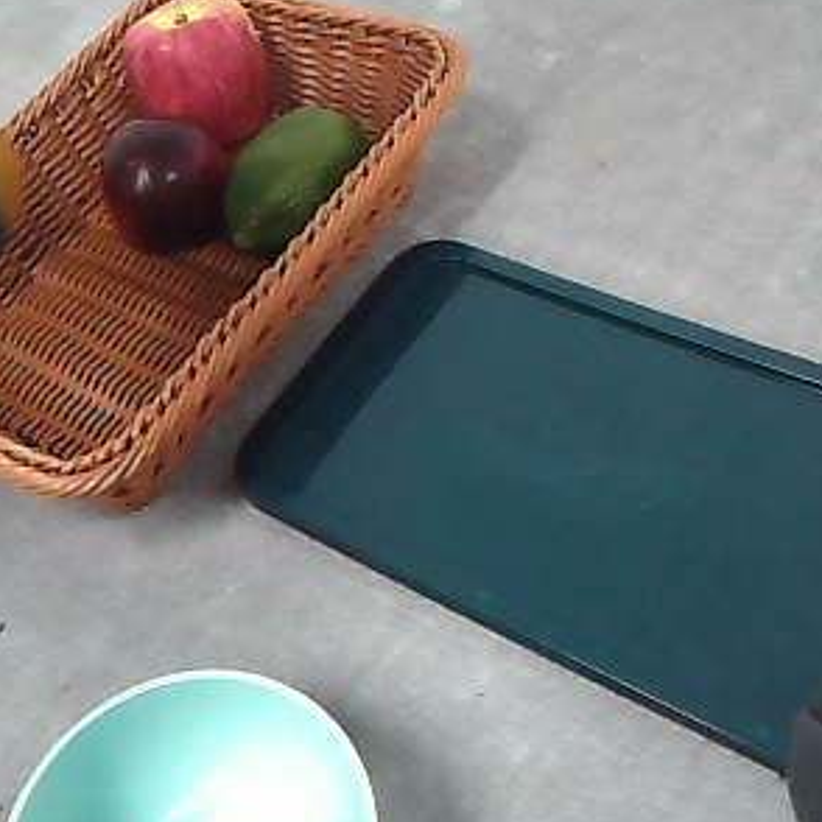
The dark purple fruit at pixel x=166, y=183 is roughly 5.4cm across.
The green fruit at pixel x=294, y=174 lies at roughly 55.3cm from the camera.
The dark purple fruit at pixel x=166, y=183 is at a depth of 56.6cm.
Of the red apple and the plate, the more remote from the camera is the red apple.
